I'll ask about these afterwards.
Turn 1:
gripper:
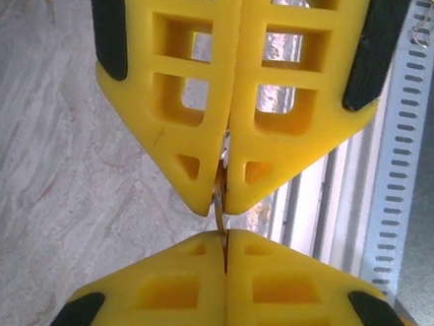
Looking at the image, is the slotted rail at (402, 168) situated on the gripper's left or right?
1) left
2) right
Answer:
2)
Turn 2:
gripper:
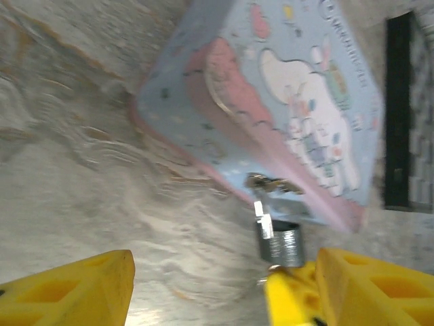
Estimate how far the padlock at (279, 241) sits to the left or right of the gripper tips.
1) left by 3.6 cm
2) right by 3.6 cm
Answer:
2)
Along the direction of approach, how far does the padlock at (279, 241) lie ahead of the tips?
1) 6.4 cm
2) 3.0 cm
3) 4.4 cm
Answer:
1)
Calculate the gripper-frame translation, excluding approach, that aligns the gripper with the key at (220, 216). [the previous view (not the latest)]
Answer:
left by 0.1 cm and up by 1.5 cm
